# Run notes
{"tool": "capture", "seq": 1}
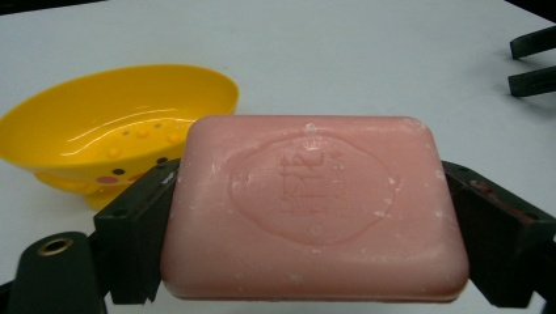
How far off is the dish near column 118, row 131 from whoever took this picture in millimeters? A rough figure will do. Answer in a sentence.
Along the camera's viewing axis, the dish near column 118, row 131 is 185 millimeters out.
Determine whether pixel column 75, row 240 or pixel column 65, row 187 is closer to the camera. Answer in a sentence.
Of pixel column 75, row 240 and pixel column 65, row 187, the camera is closer to pixel column 75, row 240.
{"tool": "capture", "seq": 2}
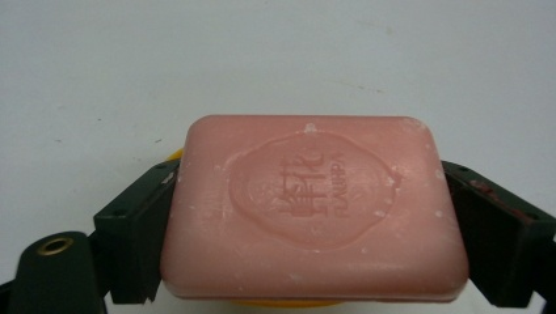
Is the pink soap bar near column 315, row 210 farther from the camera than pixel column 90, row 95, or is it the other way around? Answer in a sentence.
Measured from the camera, the farther of the pink soap bar near column 315, row 210 and pixel column 90, row 95 is pixel column 90, row 95.
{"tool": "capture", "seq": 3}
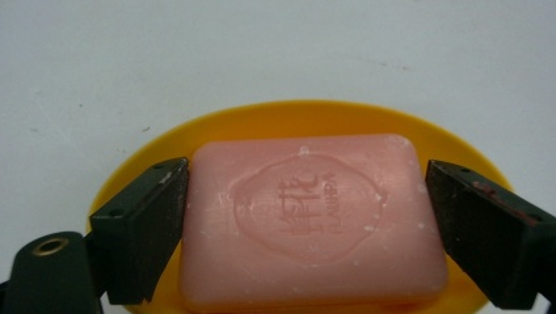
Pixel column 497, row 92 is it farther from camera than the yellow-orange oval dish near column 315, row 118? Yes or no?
Yes
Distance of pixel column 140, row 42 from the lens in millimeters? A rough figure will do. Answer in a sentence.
Looking through the camera, pixel column 140, row 42 is about 185 millimeters away.
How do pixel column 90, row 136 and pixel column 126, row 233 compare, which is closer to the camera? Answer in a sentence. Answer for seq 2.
Of pixel column 90, row 136 and pixel column 126, row 233, the camera is closer to pixel column 126, row 233.
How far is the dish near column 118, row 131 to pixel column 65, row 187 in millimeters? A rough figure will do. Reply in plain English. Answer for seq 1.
Straight-line distance, the dish near column 118, row 131 to pixel column 65, row 187: 52 millimeters.
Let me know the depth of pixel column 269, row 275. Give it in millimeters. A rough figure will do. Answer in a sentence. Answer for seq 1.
From where the picture was taken, pixel column 269, row 275 is about 66 millimeters away.
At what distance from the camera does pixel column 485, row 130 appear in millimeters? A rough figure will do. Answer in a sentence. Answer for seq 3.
Seen from the camera, pixel column 485, row 130 lies at a depth of 160 millimeters.
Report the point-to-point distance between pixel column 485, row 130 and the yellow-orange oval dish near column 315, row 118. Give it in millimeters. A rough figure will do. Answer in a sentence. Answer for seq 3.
Measured in 3D, the distance from pixel column 485, row 130 to the yellow-orange oval dish near column 315, row 118 is 119 millimeters.
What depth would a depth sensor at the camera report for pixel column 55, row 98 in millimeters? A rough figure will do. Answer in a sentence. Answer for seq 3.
The camera is separated from pixel column 55, row 98 by 167 millimeters.
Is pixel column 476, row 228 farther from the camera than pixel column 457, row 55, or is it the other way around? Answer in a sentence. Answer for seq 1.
Between pixel column 476, row 228 and pixel column 457, row 55, the greater distance from the camera belongs to pixel column 457, row 55.
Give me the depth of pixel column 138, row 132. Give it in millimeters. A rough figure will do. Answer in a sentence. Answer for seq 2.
Along the camera's viewing axis, pixel column 138, row 132 is 186 millimeters out.
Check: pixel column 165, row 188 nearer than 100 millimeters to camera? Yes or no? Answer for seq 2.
Yes
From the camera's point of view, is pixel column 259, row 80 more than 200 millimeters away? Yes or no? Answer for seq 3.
No
